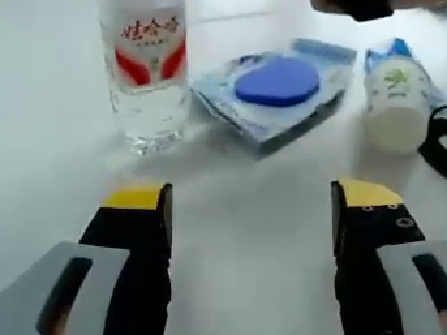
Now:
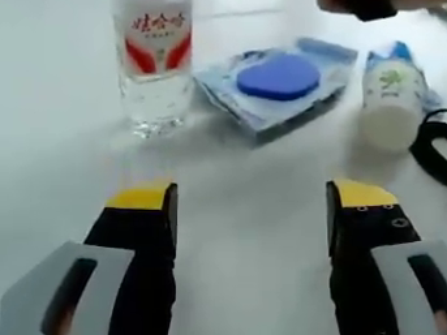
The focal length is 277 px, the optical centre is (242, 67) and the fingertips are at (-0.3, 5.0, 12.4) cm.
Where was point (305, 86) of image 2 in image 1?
[306, 90]
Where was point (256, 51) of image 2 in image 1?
[252, 55]
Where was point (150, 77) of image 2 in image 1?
[144, 89]
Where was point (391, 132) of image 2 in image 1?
[400, 133]
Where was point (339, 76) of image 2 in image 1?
[340, 77]
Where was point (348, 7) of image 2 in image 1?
[344, 7]
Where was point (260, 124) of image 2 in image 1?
[262, 134]
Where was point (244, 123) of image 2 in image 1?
[246, 133]
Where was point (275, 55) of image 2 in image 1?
[272, 59]
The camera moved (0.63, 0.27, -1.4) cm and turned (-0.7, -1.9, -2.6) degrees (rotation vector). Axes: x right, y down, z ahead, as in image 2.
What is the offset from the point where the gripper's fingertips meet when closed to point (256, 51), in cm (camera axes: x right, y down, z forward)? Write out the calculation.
In image 1: (252, 55)
Lens distortion: small
Without the rotation = (252, 55) rotated by (0.7, 1.9, 2.6) degrees = (262, 52)
Disparity in x = 262 - 256 = 6 px, too small to triangulate
Depth ≈ 36.6 cm
Right of the camera = (x - centre x) · depth / focal length = (256 - 242) · 36.6 / 277 = 1.8 cm
Down from the camera = (y - centre y) · depth / focal length = (51 - 67) · 36.6 / 277 = -2.1 cm
Offset = (right, down, depth) - fingertips = (1.8, -2.1, 36.6) - (-0.3, 5.0, 12.4) = (2.1, -7.1, 24.2) cm
Between the fingers? no
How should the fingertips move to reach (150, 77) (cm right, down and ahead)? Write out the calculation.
In image 1: (144, 89)
Lens distortion: small
Without the rotation = (144, 89) rotated by (0.7, 1.9, 2.6) degrees = (153, 81)
Disparity in y = 81 - 77 = 4 px, too small to triangulate
Depth ≈ 17.5 cm
Right of the camera ≈ -6.1 cm
Down from the camera ≈ 0.7 cm
Offset = (right, down, depth) - fingertips = (-6.1, 0.7, 17.5) - (-0.3, 5.0, 12.4) = (-5.8, -4.3, 5.1) cm
Between the fingers? no
